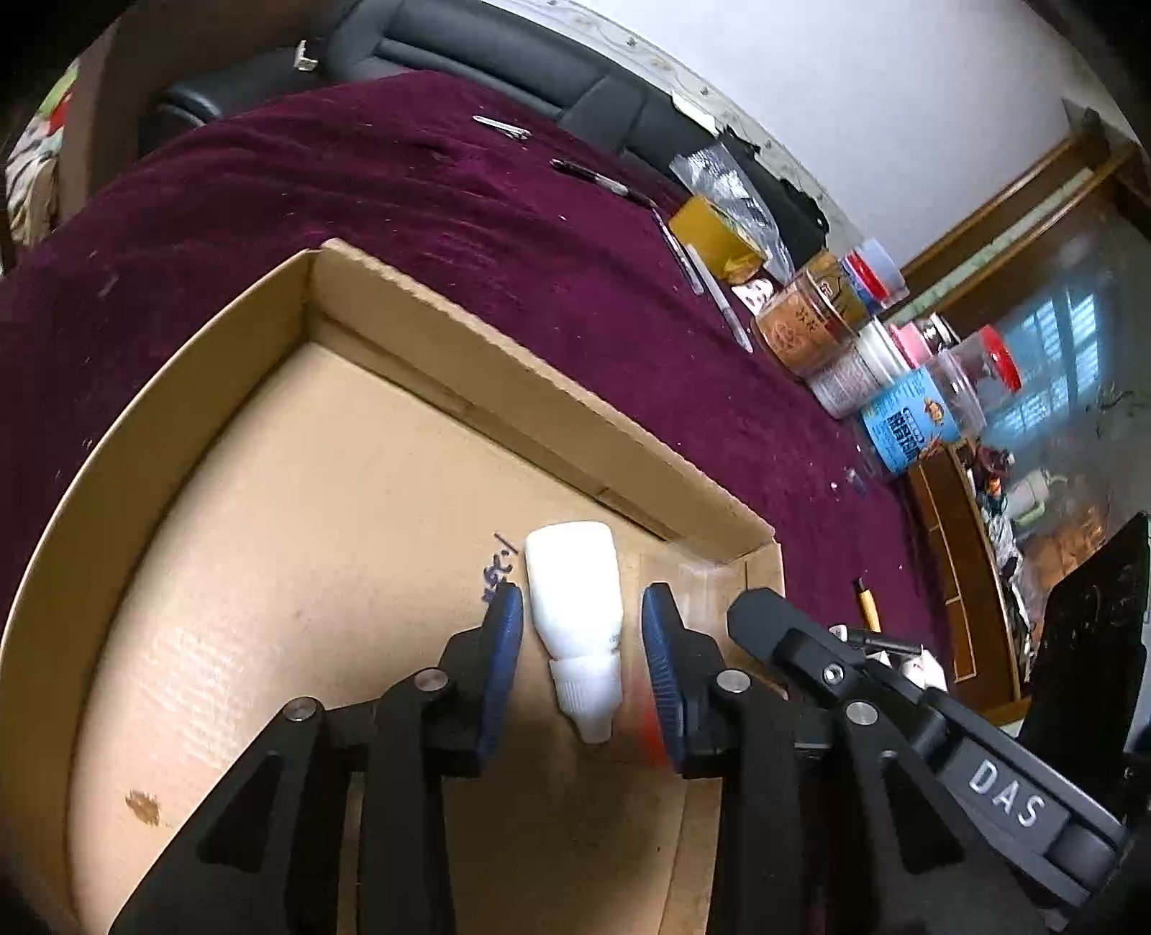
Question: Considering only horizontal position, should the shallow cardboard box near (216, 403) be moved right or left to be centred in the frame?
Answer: Right

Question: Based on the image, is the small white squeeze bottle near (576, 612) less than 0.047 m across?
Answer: Yes

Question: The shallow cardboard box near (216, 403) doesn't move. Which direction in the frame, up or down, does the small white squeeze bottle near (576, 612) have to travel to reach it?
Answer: Up

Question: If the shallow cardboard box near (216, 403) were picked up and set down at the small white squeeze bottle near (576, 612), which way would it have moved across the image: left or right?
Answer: Right

